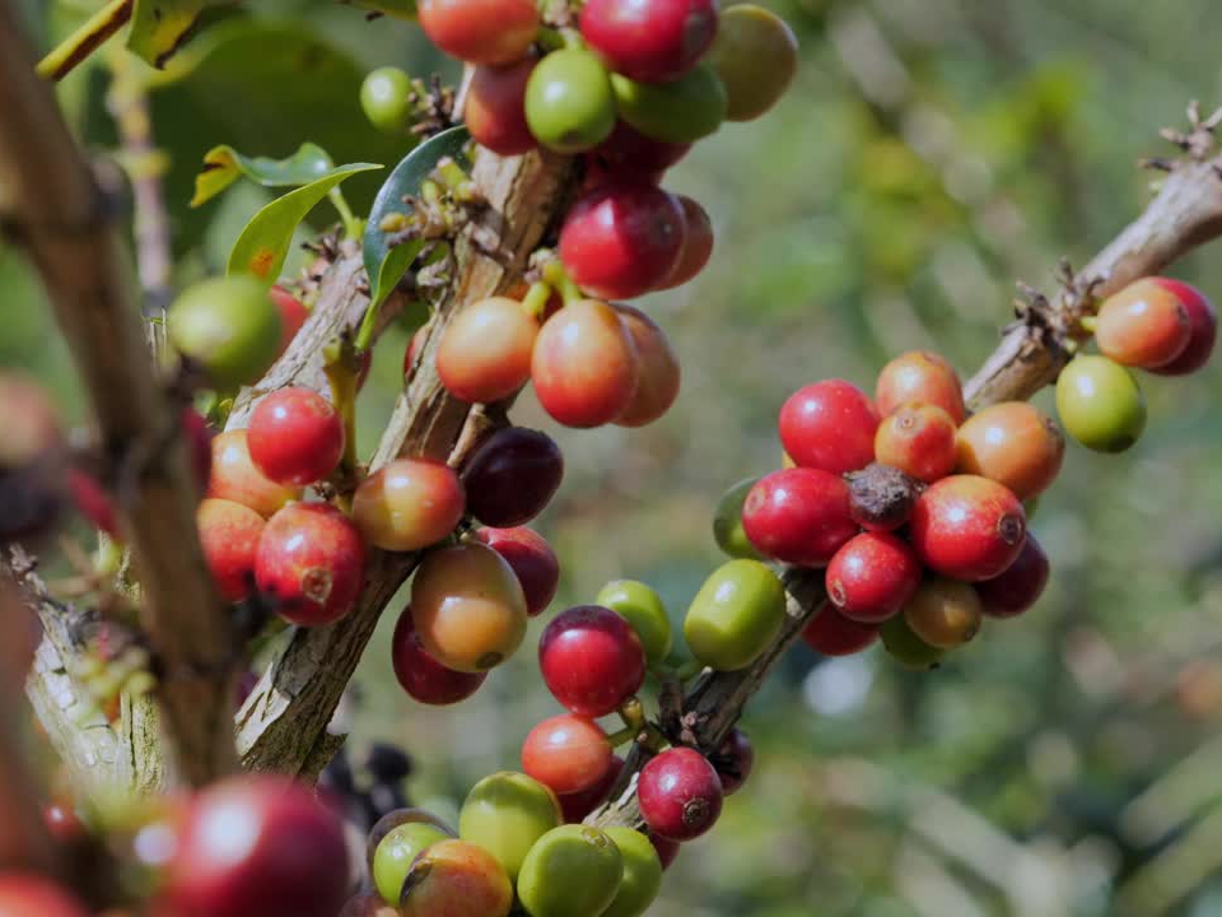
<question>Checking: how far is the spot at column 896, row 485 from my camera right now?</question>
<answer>0.401 metres.</answer>
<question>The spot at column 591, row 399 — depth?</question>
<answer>0.334 metres.</answer>
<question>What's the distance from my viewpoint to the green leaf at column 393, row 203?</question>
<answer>0.357 metres.</answer>
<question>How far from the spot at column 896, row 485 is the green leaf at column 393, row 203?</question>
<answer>0.102 metres.</answer>
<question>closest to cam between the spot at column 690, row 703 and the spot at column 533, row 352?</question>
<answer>The spot at column 533, row 352.</answer>
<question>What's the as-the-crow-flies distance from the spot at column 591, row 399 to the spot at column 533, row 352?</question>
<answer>0.011 metres.</answer>
